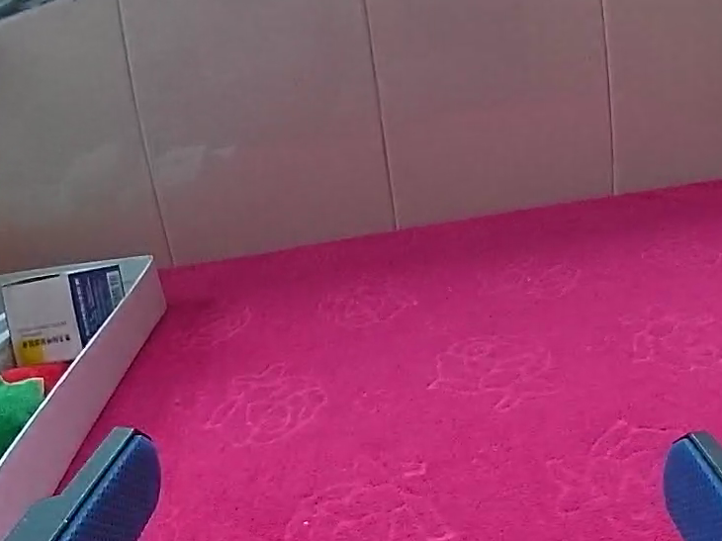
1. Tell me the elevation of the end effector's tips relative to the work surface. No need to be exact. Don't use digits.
nine centimetres
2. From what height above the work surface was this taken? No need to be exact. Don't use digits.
seventeen centimetres
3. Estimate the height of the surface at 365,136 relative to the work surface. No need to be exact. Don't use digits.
eight centimetres
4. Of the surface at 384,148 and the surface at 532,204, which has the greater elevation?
the surface at 384,148
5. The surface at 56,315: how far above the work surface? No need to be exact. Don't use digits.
six centimetres
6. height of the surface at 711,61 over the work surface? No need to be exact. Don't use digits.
eleven centimetres
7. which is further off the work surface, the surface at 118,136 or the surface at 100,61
the surface at 100,61
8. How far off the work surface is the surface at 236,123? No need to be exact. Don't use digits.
eleven centimetres
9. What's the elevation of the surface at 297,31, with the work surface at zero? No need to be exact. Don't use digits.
seventeen centimetres
